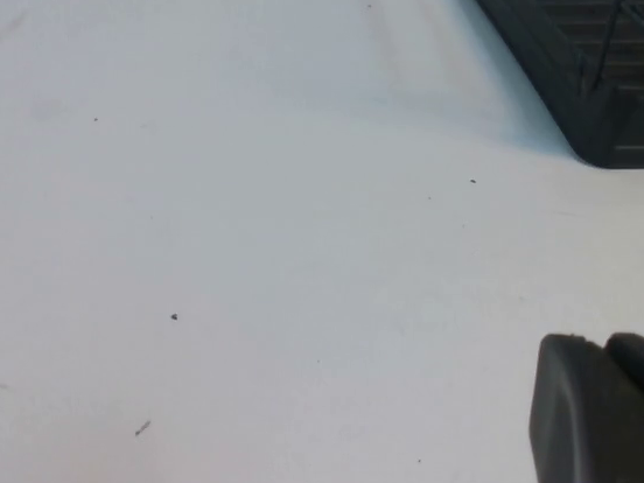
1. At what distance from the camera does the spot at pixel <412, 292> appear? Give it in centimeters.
The distance from the camera to the spot at pixel <412, 292> is 32.3 cm.
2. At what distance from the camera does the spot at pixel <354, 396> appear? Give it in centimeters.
The distance from the camera to the spot at pixel <354, 396> is 27.8 cm.
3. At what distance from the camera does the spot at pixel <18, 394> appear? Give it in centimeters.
The distance from the camera to the spot at pixel <18, 394> is 27.8 cm.
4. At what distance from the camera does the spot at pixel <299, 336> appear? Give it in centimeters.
The distance from the camera to the spot at pixel <299, 336> is 30.2 cm.
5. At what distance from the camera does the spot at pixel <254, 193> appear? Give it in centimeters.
The distance from the camera to the spot at pixel <254, 193> is 38.0 cm.
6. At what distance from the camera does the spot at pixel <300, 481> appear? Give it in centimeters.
The distance from the camera to the spot at pixel <300, 481> is 24.9 cm.
